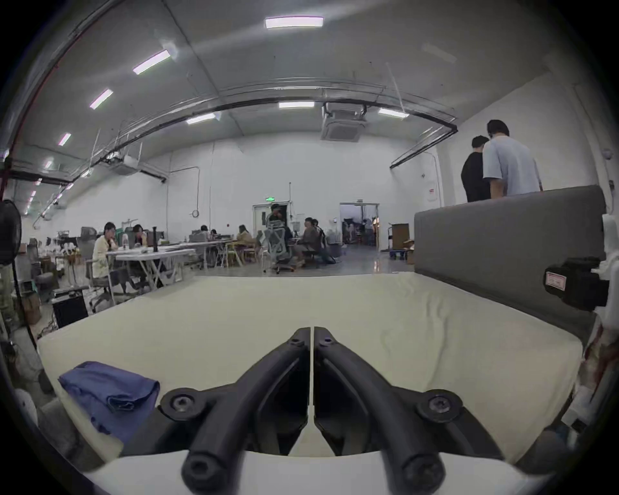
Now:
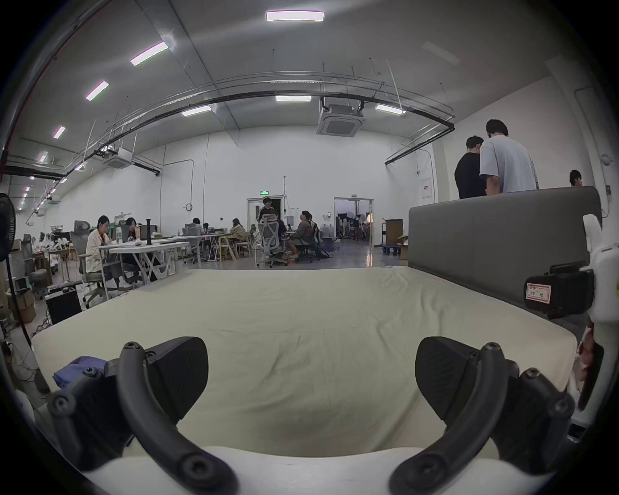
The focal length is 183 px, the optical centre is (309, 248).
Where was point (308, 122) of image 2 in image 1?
[312, 128]
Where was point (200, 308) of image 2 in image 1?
[207, 317]
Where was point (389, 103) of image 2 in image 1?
[392, 107]
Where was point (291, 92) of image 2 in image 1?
[294, 99]
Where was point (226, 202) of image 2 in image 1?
[233, 208]
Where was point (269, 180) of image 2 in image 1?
[274, 186]
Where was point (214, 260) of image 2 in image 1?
[221, 266]
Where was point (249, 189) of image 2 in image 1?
[255, 195]
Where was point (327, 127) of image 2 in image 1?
[331, 132]
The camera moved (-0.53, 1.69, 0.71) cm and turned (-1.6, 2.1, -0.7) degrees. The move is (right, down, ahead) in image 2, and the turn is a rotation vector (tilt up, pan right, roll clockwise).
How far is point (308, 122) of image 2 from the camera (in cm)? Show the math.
In image 1: (312, 128)
Lens distortion: too large to triangulate
Estimated depth ≈ 653.2 cm
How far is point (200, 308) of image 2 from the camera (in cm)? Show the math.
In image 1: (207, 317)
Lens distortion: too large to triangulate
Estimated depth ≈ 67.9 cm
